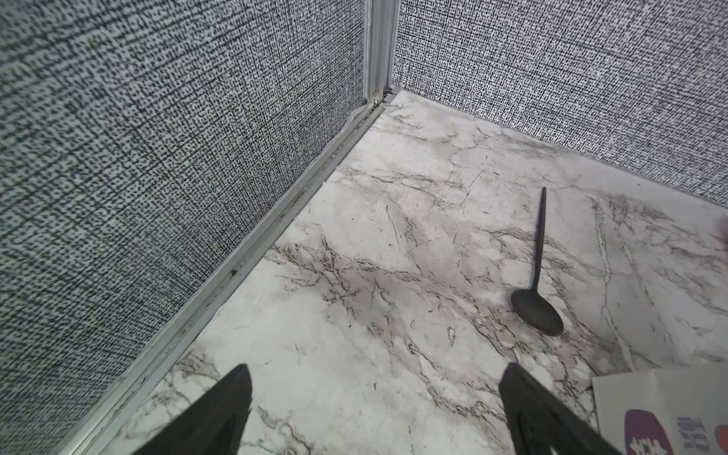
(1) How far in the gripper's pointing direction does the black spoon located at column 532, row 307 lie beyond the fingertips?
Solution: Roughly 127 millimeters.
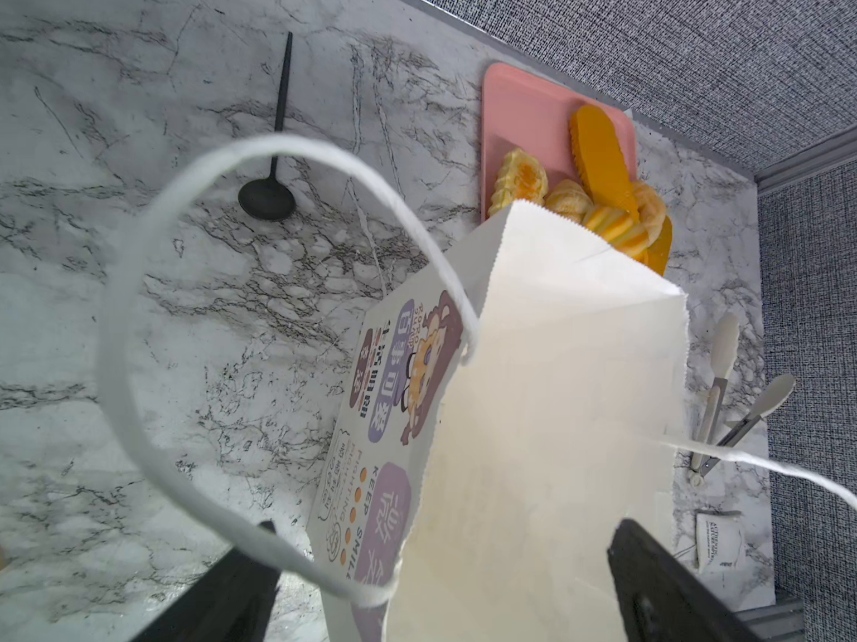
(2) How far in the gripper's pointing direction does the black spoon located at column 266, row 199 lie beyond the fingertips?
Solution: Roughly 308 millimeters.
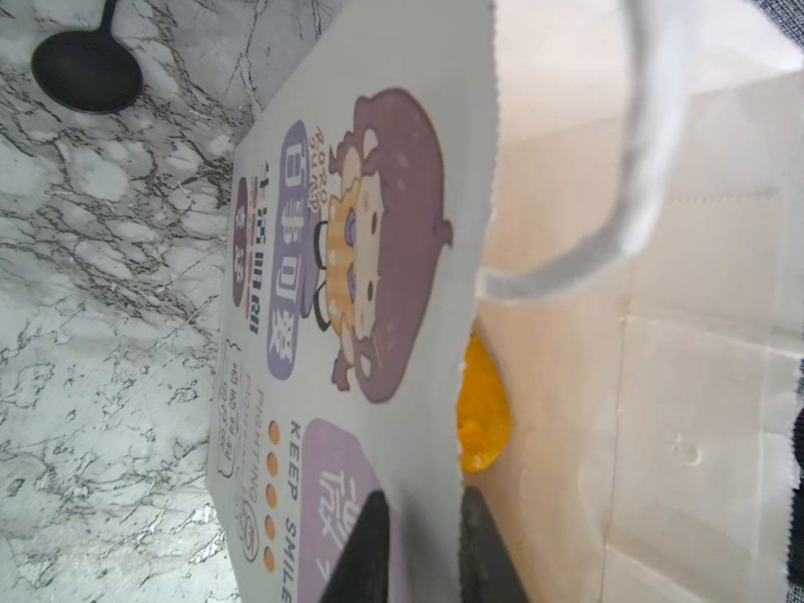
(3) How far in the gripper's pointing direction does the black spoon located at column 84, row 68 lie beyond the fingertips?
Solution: Roughly 208 millimeters.
